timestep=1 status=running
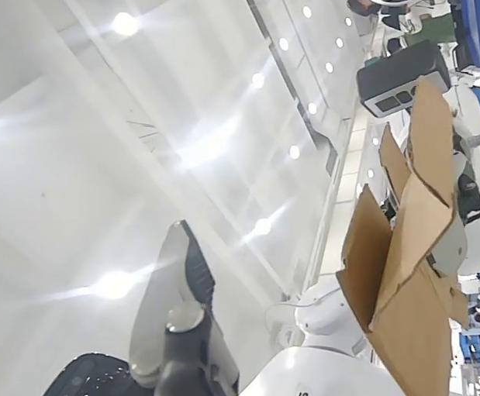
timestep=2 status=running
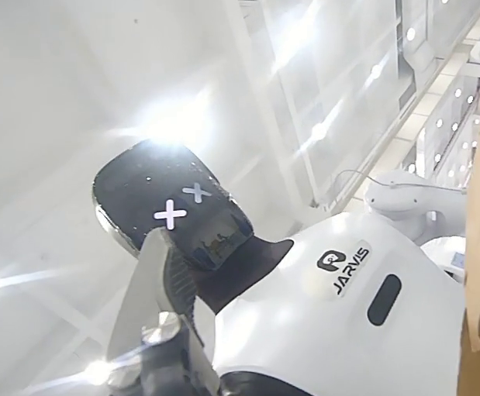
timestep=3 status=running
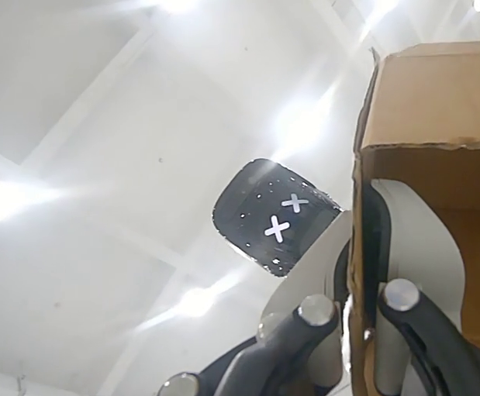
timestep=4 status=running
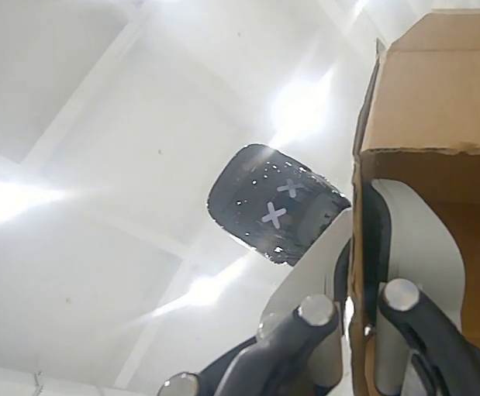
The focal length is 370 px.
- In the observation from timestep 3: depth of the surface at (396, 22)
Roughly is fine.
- Depth: 4.1 metres.
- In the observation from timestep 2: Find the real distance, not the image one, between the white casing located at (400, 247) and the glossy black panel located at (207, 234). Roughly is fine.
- 0.3 metres or so.
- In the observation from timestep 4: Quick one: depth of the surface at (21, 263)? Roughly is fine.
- Estimated at 4.1 metres.
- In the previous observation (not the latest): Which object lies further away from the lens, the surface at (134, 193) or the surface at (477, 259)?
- Looks like the surface at (134, 193).
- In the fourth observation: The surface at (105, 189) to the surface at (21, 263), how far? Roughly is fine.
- They're about 1.1 metres apart.
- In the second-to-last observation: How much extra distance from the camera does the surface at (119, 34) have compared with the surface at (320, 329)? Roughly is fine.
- That's about 3.7 metres.
